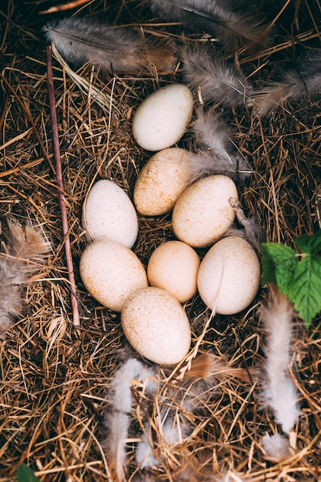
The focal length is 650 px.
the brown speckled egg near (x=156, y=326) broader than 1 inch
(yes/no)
Yes.
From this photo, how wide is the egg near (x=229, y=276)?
1.9 inches wide.
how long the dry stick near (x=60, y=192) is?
around 8.8 inches
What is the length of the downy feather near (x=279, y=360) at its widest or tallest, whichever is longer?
It comes to about 4.0 inches.
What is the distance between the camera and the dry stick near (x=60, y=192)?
Close to 21.0 inches.
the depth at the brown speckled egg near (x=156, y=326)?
It's 19.2 inches away.
